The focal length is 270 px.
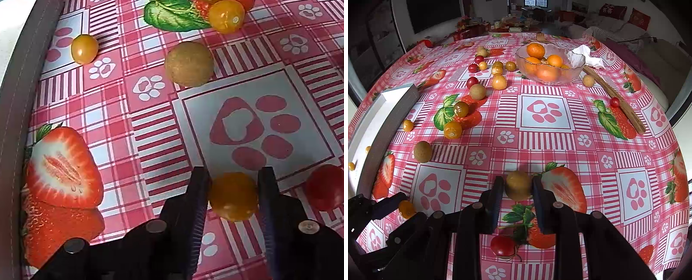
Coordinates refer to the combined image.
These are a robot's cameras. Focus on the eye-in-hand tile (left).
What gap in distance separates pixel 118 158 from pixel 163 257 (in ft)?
0.26

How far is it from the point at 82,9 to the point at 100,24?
3.8 centimetres

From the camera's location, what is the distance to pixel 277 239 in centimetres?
7.4

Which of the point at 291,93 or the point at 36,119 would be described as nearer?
the point at 291,93

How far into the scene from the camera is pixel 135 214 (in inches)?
5.23

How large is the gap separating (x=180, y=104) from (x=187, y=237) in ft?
0.29

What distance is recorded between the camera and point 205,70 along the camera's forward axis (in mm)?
141

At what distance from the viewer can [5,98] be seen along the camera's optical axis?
0.14 metres

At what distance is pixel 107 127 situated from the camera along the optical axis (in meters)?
0.16

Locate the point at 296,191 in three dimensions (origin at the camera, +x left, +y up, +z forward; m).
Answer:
(-0.059, -0.026, 0.120)

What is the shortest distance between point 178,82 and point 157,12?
81 millimetres

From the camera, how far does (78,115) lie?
0.543ft

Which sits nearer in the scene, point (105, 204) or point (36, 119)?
point (105, 204)

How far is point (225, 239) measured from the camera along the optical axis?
0.12 m

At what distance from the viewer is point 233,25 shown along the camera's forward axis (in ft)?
0.52

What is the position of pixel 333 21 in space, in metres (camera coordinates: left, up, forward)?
(-0.116, 0.087, 0.160)

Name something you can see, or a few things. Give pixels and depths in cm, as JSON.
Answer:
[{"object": "small orange tomato", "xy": [233, 201], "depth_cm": 11.0}, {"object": "red tomato", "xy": [328, 187], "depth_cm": 10.1}]

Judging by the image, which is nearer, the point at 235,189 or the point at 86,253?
the point at 86,253
